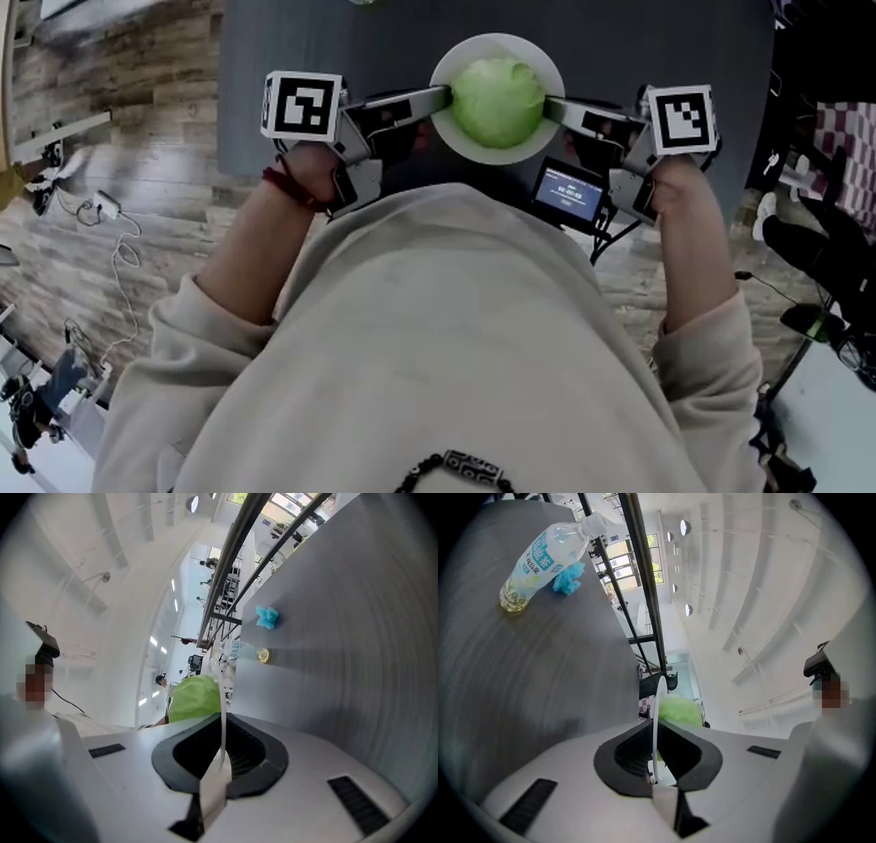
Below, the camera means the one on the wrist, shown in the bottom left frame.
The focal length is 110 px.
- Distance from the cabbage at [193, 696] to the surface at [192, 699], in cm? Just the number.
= 0.4
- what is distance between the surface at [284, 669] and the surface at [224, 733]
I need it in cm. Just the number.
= 29.7
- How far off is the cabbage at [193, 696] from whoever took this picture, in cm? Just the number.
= 10.9
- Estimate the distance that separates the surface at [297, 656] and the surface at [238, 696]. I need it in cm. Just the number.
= 38.3
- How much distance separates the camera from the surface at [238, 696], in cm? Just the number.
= 58.4
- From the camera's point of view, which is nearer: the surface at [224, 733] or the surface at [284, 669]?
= surface at [224, 733]
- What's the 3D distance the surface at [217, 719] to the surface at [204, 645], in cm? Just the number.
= 243.7
